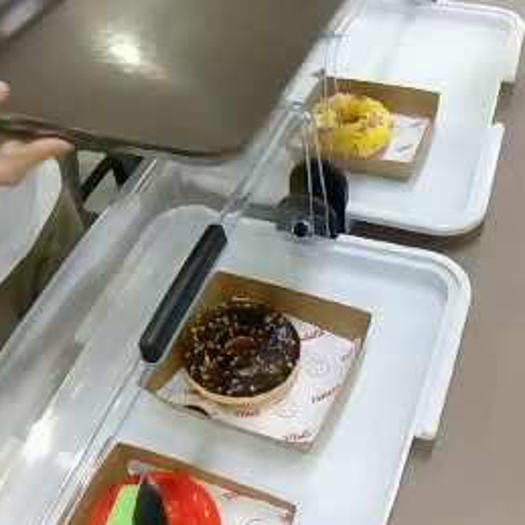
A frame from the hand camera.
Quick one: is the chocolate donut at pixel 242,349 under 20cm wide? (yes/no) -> Yes
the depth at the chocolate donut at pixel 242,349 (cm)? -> 56.2
